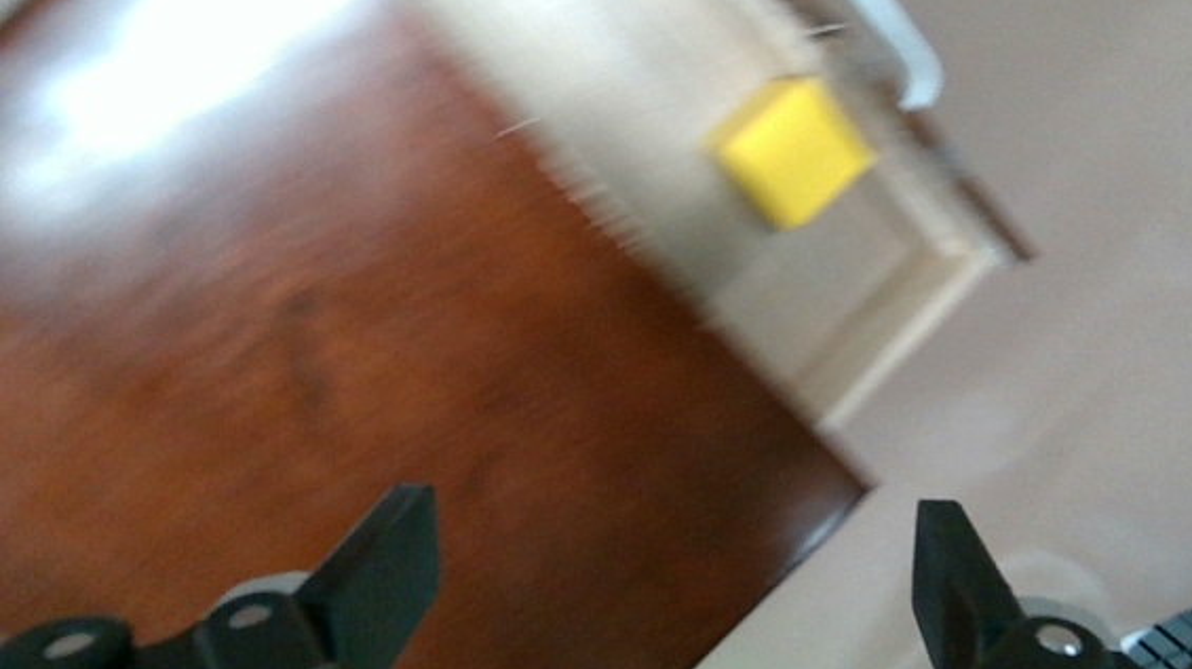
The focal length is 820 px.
Operator: What's the grasp width for the yellow block? Reply in plain English.
Robot: I'd estimate 0.064 m.
Operator: Tell me how far into the scene the yellow block sits, measured from the camera. Reply in plain English.
Robot: About 0.405 m.
